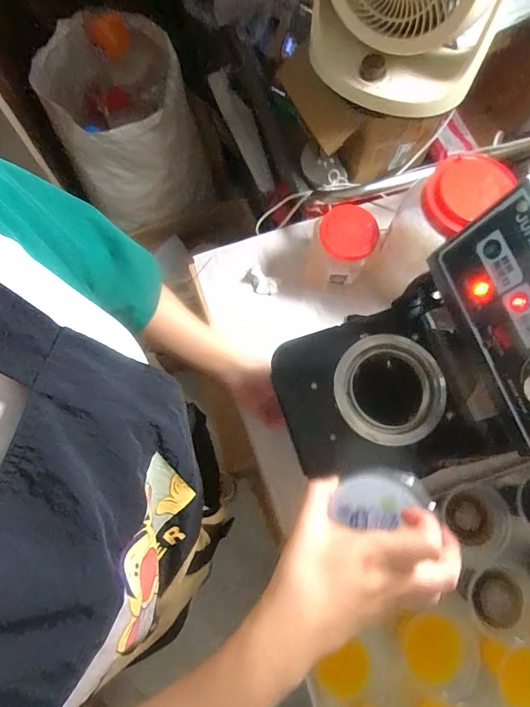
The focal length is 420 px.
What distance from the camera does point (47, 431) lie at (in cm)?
24.6

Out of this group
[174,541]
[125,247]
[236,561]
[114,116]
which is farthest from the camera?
[236,561]

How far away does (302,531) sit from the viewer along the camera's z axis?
1.013 ft

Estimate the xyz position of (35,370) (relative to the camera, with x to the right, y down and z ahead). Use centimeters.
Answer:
(-13.6, 1.0, 24.5)

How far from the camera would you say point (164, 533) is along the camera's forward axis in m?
0.376

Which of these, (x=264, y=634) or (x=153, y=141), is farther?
(x=153, y=141)

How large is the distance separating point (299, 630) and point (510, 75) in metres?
0.945

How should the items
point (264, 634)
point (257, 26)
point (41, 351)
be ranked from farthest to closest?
point (257, 26)
point (264, 634)
point (41, 351)

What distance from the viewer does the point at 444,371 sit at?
479 mm

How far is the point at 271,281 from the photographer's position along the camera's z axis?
708 mm

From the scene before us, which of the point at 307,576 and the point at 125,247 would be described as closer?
the point at 307,576

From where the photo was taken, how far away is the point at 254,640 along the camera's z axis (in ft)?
0.902

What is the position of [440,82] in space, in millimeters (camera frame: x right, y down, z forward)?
(242, -376, 574)

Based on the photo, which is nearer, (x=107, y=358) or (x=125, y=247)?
(x=107, y=358)

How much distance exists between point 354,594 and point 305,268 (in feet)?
1.779

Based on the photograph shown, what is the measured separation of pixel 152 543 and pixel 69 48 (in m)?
1.049

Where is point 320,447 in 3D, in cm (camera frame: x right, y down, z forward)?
(6.4, 11.0, 48.7)

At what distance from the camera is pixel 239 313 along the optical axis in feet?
2.356

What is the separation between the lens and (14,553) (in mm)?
221

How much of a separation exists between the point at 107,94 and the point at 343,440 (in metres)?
0.926

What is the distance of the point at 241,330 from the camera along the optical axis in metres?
0.716

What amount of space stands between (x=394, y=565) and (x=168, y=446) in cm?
18.7

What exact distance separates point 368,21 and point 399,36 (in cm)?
4.4
